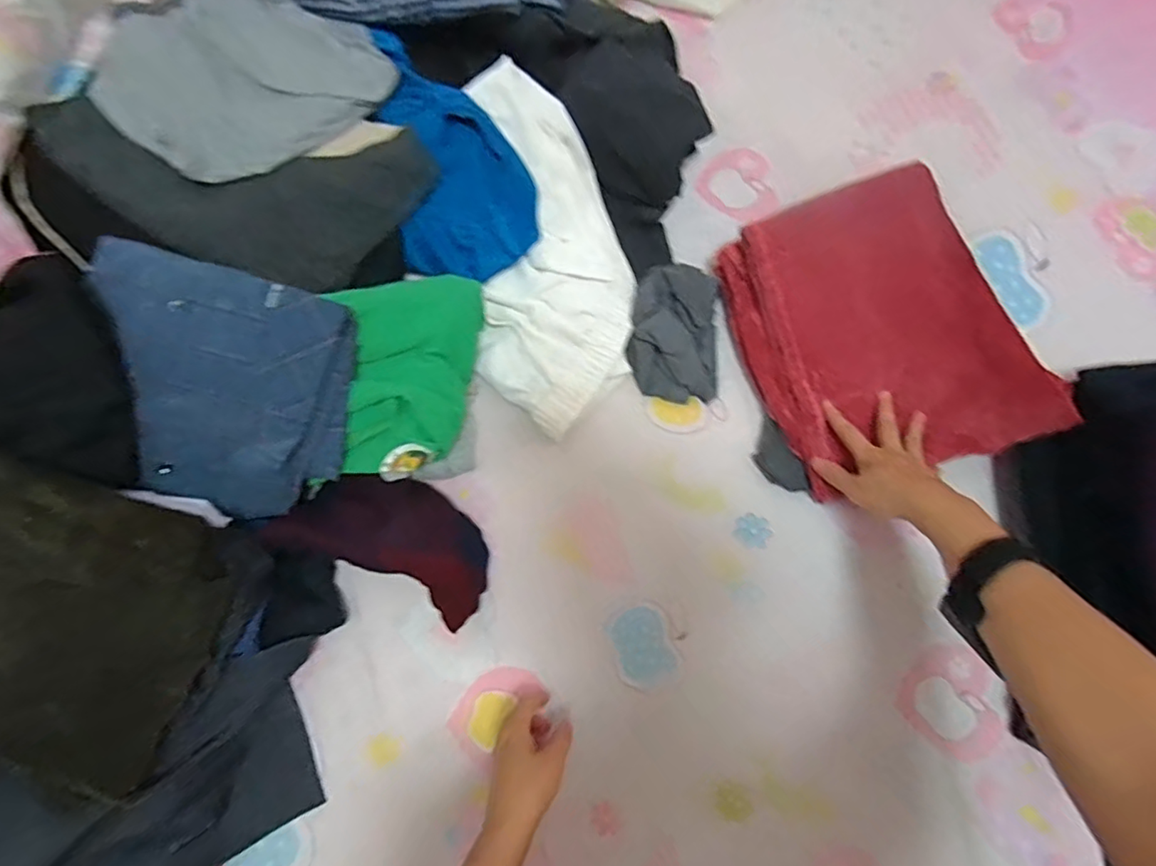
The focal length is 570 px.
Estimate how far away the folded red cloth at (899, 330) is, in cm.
59.0
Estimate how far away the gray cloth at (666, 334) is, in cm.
64.1
